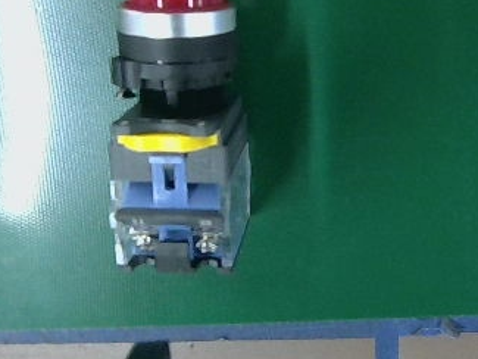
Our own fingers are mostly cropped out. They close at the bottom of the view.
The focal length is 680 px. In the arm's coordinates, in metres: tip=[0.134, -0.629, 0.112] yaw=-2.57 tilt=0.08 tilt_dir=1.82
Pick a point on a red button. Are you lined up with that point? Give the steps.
Red button: pixel (175, 127)
Going straight down, the gripper lands at: (368, 272)
Offset right in the picture ≈ -0.046 m
Offset up in the picture ≈ 0.053 m
Picture right, in the arm's axes = (cos(yaw), sin(yaw)) = (cos(-2.57), sin(-2.57)) = (-0.841, -0.541)
Picture up, in the arm's axes = (-sin(yaw), cos(yaw)) = (0.541, -0.841)
Move = offset right × picture right + offset up × picture up = -0.046 × (-0.841, -0.541) + 0.053 × (0.541, -0.841) = (0.067, -0.020) m
Target = tip + move = (0.134, -0.629) + (0.067, -0.020) = (0.201, -0.649) m
Distance to move = √(0.067² + (-0.020)²) = 0.070 m
Lined up (within 0.02 m)? 0.070 ≥ 0.02, so no
